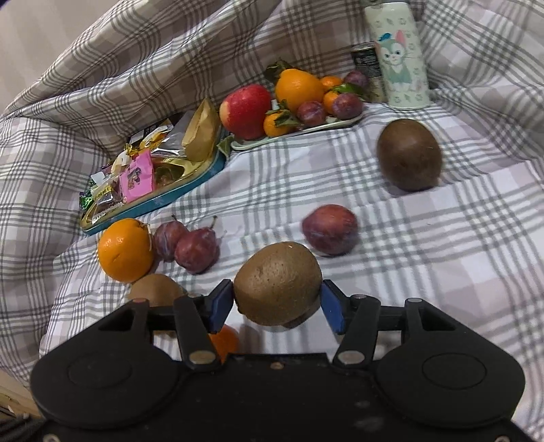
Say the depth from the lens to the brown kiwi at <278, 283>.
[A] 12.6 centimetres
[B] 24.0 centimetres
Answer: A
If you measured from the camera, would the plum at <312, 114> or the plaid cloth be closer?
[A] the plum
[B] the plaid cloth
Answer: B
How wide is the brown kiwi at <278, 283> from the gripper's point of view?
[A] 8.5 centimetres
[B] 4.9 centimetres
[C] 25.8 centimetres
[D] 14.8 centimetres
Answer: B
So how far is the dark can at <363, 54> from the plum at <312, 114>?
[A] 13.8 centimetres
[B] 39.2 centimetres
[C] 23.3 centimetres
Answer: A
